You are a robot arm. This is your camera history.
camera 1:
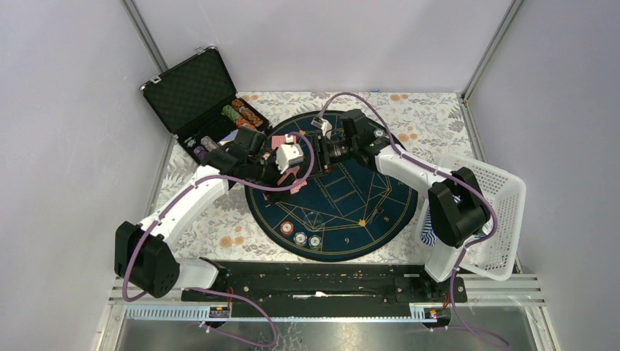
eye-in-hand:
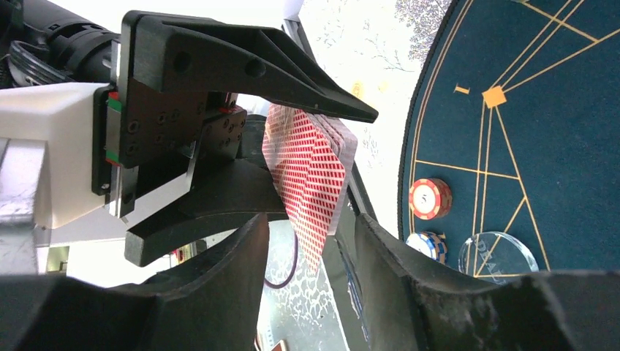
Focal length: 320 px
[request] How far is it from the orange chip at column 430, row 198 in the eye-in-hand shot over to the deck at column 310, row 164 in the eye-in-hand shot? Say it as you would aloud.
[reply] Eighteen centimetres.
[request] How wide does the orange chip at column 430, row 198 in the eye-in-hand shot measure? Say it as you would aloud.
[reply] Four centimetres.
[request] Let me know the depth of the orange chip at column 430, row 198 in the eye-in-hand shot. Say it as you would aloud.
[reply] Thirty centimetres.
